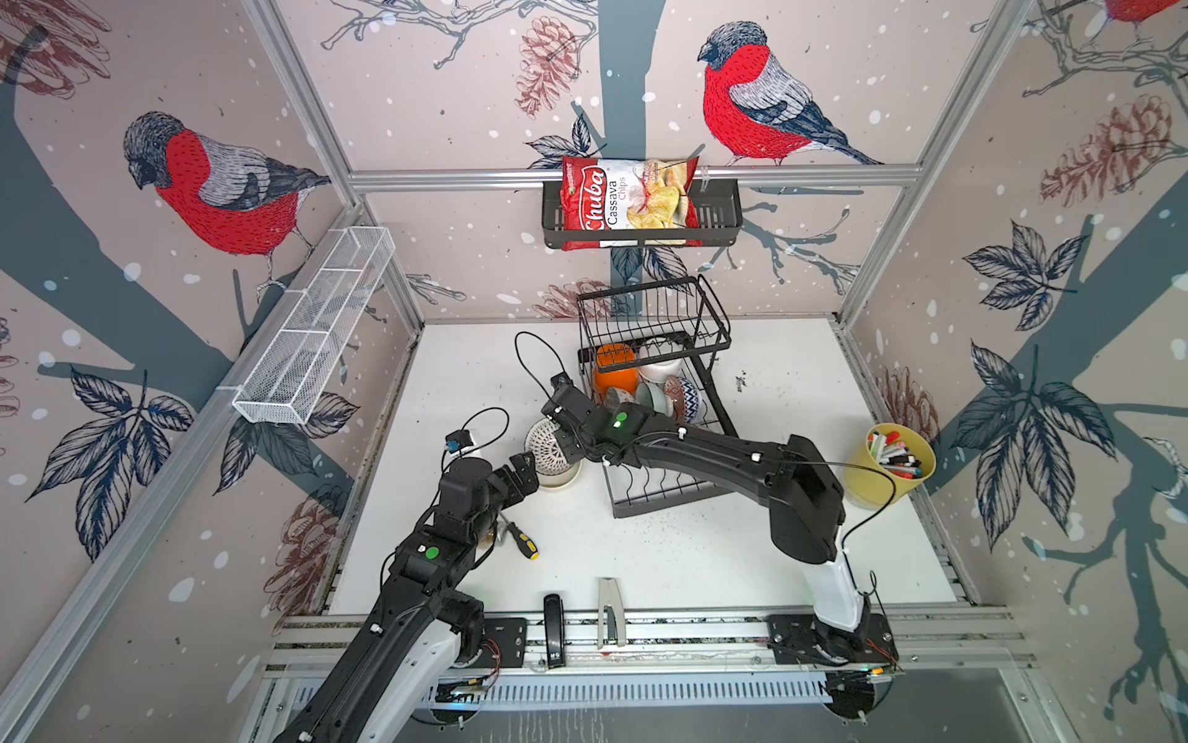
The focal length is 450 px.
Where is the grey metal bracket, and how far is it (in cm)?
(608, 592), 77.8 cm
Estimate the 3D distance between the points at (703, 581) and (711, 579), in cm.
1.9
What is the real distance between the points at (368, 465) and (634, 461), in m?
0.720
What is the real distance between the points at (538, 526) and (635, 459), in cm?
36.5
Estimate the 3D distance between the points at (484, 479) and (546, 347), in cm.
21.8
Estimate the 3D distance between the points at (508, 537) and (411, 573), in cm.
32.2
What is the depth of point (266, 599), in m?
0.739
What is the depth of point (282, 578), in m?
0.772
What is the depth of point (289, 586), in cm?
78.8
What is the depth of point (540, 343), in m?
0.695
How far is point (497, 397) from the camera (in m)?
1.079
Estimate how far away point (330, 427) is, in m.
0.914
